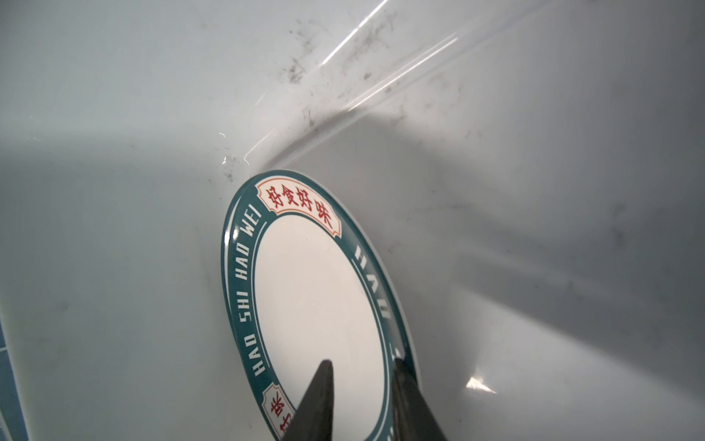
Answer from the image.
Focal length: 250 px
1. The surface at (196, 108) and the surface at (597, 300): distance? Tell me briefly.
About 20.5 cm apart.
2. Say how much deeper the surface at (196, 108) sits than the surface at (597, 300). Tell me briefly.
About 7.0 cm further away.
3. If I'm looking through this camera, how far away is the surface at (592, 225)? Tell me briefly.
It's 7.5 cm away.
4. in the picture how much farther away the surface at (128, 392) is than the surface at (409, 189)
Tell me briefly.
It's 6.5 cm farther away.
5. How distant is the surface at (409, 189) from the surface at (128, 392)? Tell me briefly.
Around 23.5 cm, point to point.
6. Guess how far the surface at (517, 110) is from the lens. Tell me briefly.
Close to 8.2 cm.
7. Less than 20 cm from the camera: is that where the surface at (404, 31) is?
Yes
